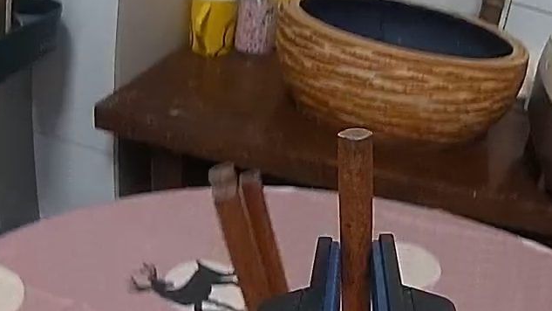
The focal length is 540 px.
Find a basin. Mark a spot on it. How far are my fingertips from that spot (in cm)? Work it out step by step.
Where the fingertips would meet: at (355, 255), depth ≈ 13.1 cm
Basin: at (396, 67), depth ≈ 64.0 cm
Forward = object depth - fingertip depth = 64.0 - 13.1 = 50.9 cm
Right of the fingertips ≈ 4.9 cm
Down from the fingertips ≈ -9.2 cm
Total distance = sqrt(forward^2 + right^2 + down^2) = sqrt(50.9^2 + 4.9^2 + (-9.2)^2) = 52.0 cm
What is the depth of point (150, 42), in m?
0.810
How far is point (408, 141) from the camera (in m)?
0.703
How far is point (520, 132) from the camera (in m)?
0.864
